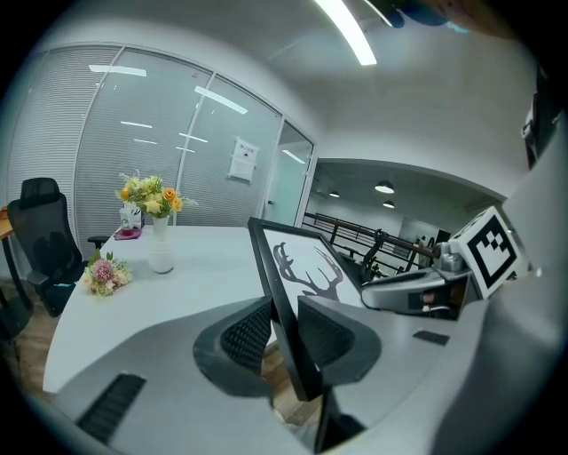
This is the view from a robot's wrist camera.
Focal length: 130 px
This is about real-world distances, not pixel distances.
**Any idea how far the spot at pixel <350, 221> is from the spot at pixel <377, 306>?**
21.6 ft

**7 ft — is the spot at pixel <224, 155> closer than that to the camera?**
yes

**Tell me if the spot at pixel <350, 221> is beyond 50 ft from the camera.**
no

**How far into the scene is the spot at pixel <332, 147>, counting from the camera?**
7.8 ft

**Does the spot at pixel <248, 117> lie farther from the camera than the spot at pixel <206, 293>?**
yes

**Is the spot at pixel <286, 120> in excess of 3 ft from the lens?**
yes

